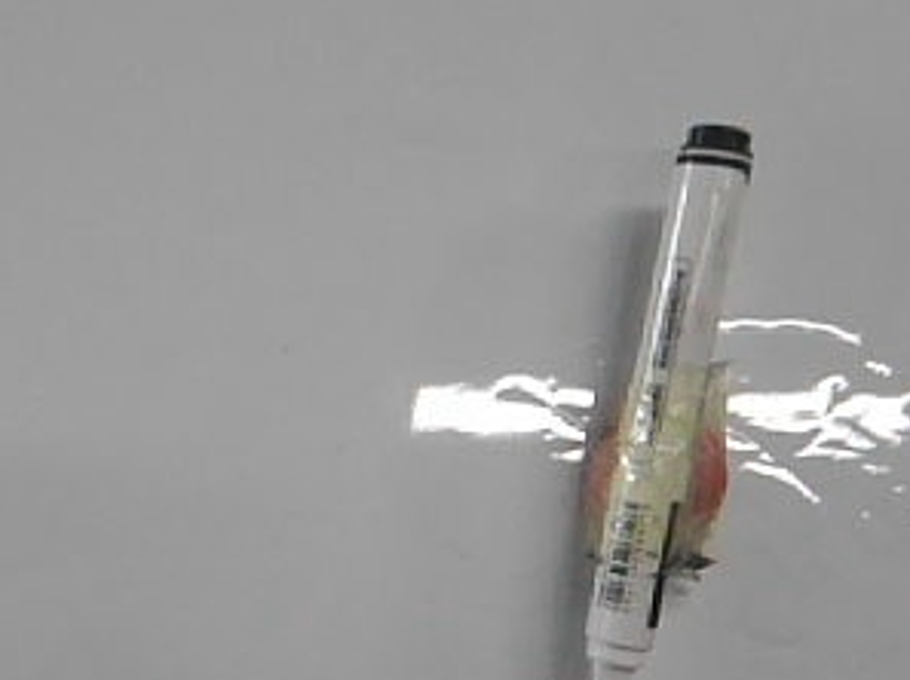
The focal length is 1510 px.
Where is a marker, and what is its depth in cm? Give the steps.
Position in the image: (663, 424)
Edge pixels: (616, 431), (697, 447)
Apparent size = √((697 - 616)² + (447 - 431)²) = 83 px
Real size ≈ 1.7 cm
Depth = focal length × real size / apparent size = 1510 × 1.7 / 83 = 30.9 cm
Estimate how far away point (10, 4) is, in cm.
34.1
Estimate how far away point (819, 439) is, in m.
0.341
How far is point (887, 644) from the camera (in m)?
0.343
